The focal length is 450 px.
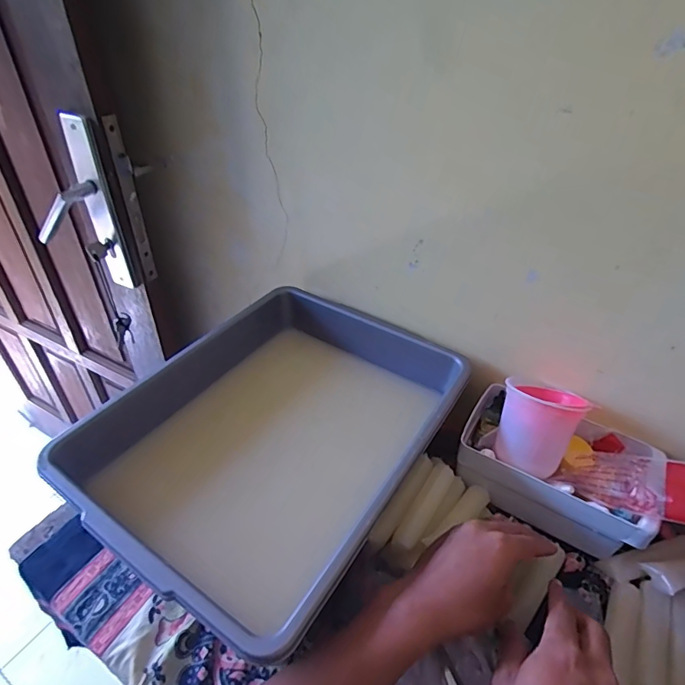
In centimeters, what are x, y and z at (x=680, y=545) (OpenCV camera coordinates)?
(35.7, 21.4, 47.8)

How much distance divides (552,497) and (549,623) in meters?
0.14

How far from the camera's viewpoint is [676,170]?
1.183 ft

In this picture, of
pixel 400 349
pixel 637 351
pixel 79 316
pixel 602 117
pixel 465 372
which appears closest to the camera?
pixel 602 117

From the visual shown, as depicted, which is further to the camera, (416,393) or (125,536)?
(416,393)

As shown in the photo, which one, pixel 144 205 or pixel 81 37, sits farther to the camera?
pixel 144 205

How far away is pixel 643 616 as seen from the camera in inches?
16.83

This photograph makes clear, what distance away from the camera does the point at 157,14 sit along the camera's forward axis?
61.3cm

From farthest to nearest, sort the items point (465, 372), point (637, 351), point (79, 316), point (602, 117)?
1. point (79, 316)
2. point (465, 372)
3. point (637, 351)
4. point (602, 117)

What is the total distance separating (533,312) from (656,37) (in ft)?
0.82

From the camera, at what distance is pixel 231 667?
40.3cm

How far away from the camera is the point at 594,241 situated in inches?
16.57

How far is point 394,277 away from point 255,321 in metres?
0.20

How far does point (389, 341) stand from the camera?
2.126 feet

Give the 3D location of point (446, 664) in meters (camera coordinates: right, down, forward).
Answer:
(0.090, 0.281, 0.395)

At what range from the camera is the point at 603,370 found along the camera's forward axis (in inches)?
18.84

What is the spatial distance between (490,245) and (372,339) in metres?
0.23

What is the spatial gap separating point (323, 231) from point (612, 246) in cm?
33.4

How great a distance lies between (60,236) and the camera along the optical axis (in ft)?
2.25

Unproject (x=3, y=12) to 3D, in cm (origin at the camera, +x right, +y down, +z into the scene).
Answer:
(-41.8, -40.6, 55.8)

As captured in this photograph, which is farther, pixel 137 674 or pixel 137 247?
pixel 137 247

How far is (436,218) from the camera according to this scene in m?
0.49

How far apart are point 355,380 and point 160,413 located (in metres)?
0.27
